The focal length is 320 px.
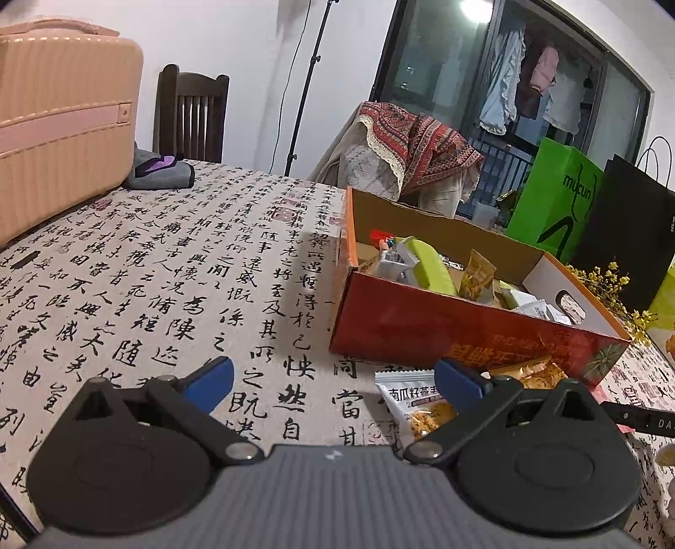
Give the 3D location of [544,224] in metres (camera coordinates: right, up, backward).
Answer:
(0.423, 0.115, -0.534)

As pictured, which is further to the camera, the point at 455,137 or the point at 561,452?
the point at 455,137

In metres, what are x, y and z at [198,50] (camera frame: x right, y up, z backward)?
(-0.417, 0.697, -0.703)

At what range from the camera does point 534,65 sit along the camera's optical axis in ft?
6.044

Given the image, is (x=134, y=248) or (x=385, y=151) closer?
(x=134, y=248)

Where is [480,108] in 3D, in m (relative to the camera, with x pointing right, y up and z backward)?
(1.143, 1.360, -2.044)

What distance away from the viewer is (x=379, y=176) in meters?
1.059

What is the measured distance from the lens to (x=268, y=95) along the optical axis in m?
1.551

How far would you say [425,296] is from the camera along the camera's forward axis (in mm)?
196

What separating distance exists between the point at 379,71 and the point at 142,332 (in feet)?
6.402

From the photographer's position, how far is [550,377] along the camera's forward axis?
0.198 meters

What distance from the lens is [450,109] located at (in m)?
1.946

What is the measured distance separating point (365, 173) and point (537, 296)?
0.801 m

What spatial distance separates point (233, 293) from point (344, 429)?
149mm

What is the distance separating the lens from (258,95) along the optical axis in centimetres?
142.9

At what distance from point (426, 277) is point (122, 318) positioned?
0.792ft

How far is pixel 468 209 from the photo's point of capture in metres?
3.087

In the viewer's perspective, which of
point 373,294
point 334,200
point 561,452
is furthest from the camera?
point 334,200

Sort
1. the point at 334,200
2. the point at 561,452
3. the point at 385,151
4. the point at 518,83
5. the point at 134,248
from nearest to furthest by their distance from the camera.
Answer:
the point at 561,452 < the point at 134,248 < the point at 334,200 < the point at 385,151 < the point at 518,83

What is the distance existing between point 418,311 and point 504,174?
3.362 meters

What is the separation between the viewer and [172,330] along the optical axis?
0.204 m

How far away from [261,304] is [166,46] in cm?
77.2

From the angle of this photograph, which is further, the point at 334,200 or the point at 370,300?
the point at 334,200
